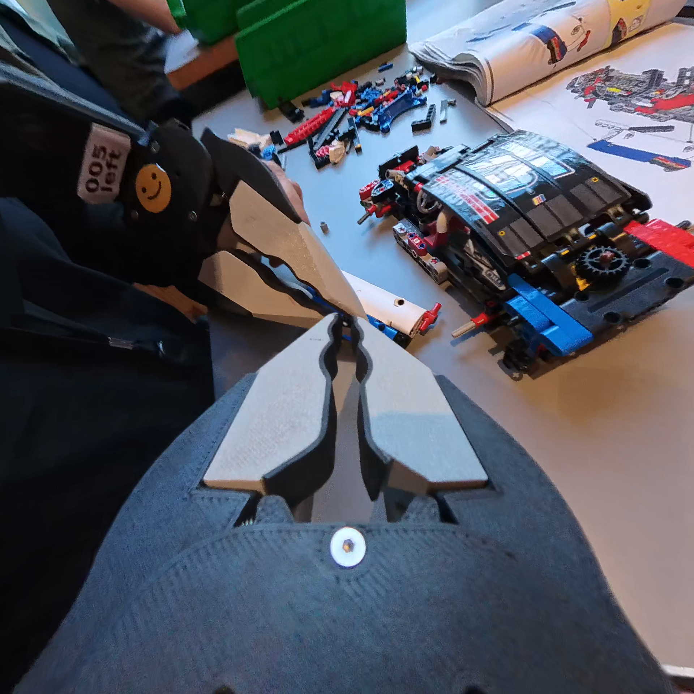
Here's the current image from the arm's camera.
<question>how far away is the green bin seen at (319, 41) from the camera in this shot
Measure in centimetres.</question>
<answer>47.5 cm</answer>
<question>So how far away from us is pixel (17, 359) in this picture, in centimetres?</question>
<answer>16.9 cm</answer>
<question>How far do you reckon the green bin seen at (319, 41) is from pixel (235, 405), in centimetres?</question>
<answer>64.7 cm</answer>
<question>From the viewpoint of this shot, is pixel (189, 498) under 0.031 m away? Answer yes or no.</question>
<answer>no</answer>
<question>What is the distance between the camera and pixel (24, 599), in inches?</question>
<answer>5.6 in</answer>
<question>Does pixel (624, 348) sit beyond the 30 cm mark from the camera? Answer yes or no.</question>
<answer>no</answer>
